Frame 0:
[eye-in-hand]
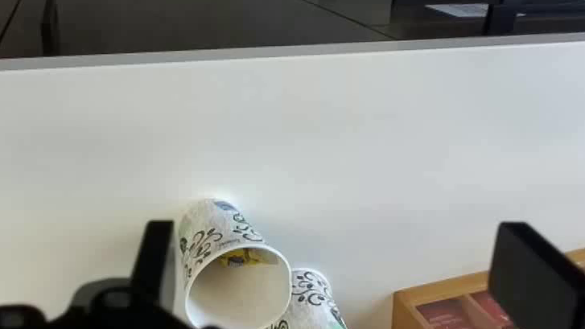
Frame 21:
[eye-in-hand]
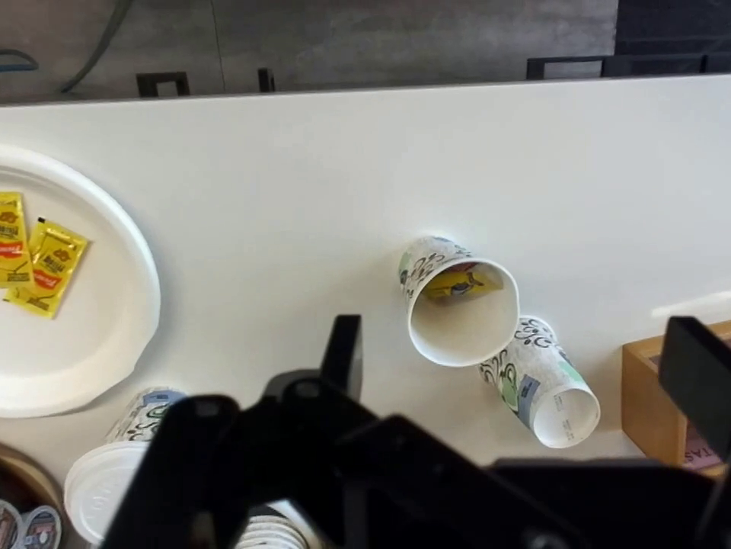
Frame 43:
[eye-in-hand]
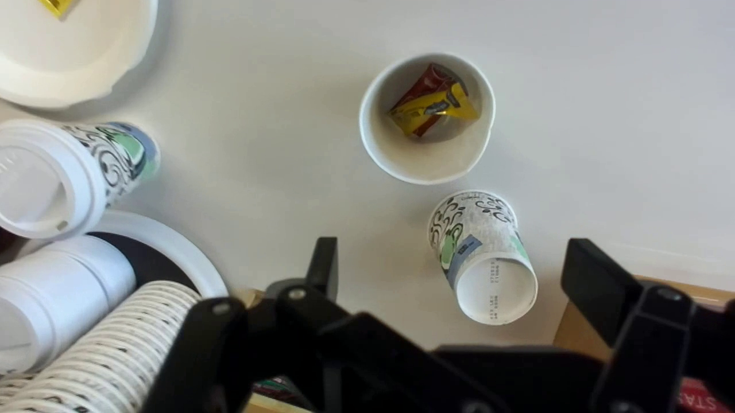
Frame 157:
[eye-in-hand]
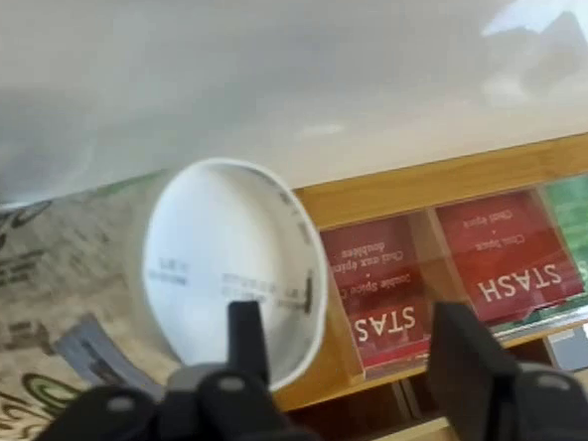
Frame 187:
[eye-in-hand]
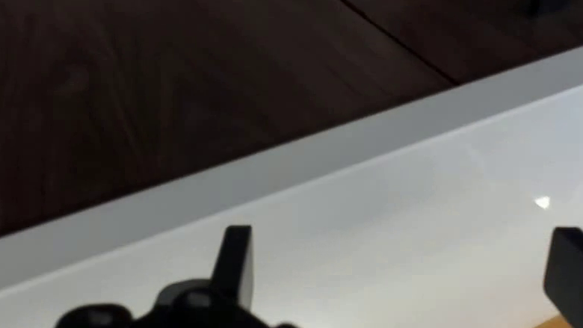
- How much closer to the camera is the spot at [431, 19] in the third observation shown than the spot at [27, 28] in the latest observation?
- 190 millimetres
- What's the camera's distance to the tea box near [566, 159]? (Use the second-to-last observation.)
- approximately 417 millimetres
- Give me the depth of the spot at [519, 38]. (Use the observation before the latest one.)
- approximately 277 millimetres
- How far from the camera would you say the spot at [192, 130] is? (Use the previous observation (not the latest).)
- approximately 260 millimetres
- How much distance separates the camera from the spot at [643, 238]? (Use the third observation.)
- approximately 410 millimetres
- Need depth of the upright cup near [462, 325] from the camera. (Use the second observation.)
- approximately 468 millimetres
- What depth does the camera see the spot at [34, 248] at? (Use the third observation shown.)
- approximately 444 millimetres
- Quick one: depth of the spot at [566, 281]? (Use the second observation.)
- approximately 536 millimetres
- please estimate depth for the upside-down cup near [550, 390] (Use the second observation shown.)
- approximately 450 millimetres
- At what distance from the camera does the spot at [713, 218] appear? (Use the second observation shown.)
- approximately 531 millimetres
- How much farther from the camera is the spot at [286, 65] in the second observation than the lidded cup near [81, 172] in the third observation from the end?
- 918 millimetres
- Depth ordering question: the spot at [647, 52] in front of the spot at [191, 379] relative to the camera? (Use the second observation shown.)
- no
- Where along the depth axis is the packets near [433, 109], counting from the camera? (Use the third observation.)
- approximately 310 millimetres
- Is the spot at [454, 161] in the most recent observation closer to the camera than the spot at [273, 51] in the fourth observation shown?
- no
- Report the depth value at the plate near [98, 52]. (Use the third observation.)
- approximately 374 millimetres
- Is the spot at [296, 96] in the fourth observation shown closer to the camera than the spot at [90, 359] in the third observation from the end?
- yes
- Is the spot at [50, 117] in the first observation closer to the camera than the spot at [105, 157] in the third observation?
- no
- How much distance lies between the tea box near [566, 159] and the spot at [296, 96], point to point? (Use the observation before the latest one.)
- approximately 214 millimetres
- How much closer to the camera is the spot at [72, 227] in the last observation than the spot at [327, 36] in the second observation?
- 939 millimetres
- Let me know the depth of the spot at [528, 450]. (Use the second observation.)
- approximately 598 millimetres
